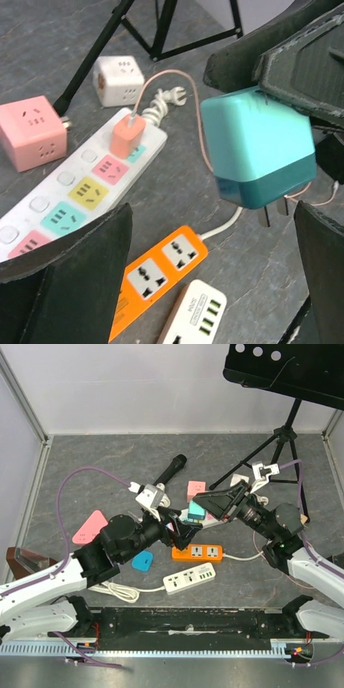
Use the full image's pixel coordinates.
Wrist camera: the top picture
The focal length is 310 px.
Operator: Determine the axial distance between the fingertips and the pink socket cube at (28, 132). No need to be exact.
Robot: 17 centimeters.
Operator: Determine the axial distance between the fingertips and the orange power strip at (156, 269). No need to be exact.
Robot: 6 centimeters.
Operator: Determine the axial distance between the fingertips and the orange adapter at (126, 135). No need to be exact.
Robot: 19 centimeters.
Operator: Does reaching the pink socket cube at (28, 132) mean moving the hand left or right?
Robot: Left.
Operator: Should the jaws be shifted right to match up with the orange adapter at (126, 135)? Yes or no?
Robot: No.
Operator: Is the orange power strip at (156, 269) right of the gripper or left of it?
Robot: Left.
